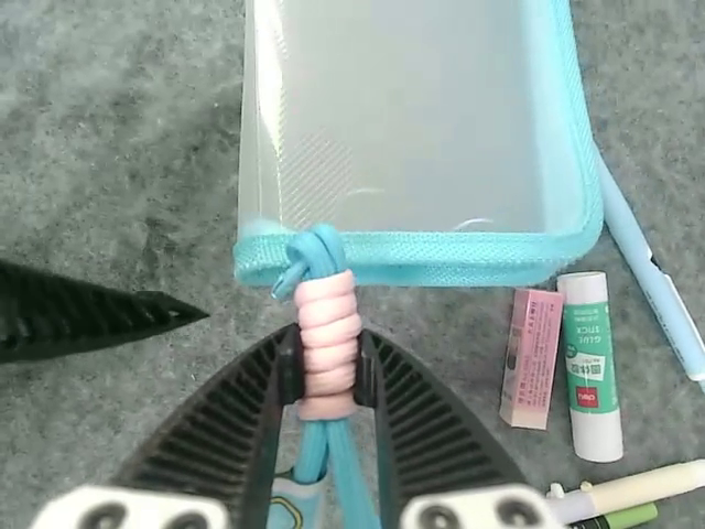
Please tell me how long the pink eraser is. -> 58 mm
How far does the pouch lie from the point of view of this shot? -> 217 mm
Find the depth of the pink eraser. -> 211 mm
The light blue pen — depth? -> 223 mm
Checking: how far is the glue stick from my camera right now? -> 213 mm
